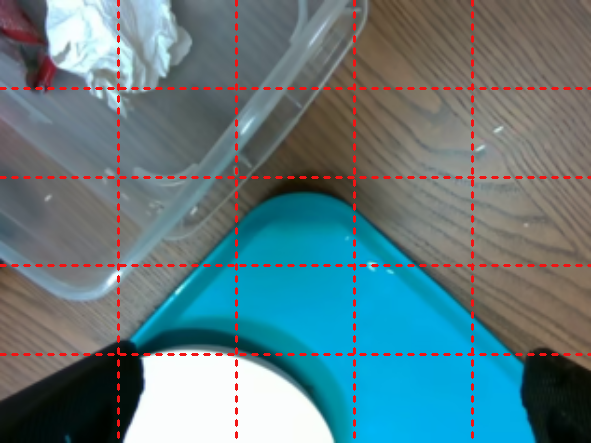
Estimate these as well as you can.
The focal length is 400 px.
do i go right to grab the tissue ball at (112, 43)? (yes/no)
No.
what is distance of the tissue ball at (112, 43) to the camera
Approximately 18.9 centimeters.
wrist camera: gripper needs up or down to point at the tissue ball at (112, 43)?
It has to go up to point at the tissue ball at (112, 43).
